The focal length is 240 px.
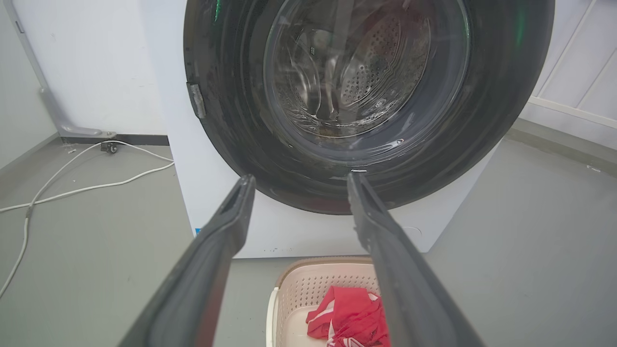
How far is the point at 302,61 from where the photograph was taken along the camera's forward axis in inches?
14.85

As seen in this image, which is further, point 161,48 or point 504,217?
point 504,217

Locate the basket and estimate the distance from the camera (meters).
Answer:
(309, 289), 0.507 meters

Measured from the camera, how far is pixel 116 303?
1.689ft

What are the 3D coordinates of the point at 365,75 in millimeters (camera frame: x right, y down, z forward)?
(100, -157, 409)

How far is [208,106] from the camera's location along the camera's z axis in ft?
1.077

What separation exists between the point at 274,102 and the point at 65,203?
0.859 m

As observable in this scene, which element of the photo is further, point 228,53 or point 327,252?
point 327,252

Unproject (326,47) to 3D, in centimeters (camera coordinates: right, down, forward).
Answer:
(3.1, -18.6, 37.1)

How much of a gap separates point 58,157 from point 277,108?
111.5cm

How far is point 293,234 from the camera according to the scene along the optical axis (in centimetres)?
55.9

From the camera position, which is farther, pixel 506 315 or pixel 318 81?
pixel 506 315

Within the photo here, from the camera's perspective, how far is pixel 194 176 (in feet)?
1.424

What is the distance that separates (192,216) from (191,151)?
167 mm

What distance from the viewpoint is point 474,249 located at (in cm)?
71.7

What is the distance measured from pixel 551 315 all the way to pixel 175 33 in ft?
3.299

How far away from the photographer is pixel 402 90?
428mm

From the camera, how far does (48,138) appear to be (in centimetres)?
90.3
